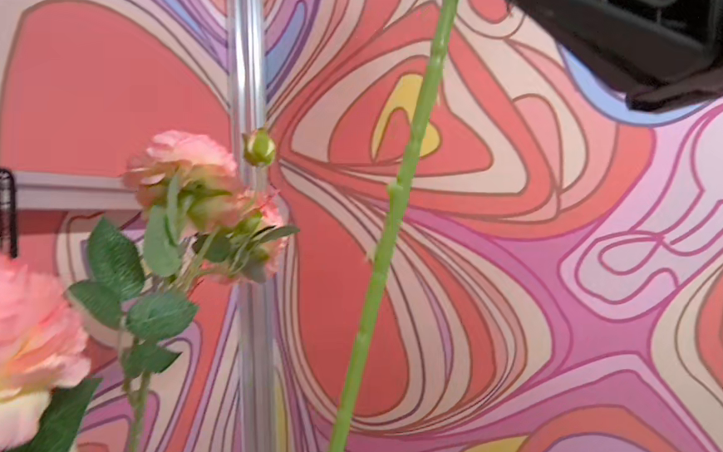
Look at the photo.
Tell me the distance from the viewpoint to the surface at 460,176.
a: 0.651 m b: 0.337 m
a
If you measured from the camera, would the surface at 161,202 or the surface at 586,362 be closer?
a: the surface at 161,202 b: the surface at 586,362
a
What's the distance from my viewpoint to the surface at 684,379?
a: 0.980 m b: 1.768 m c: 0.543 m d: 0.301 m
c
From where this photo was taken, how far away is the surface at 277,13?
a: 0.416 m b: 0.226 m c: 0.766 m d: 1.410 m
c
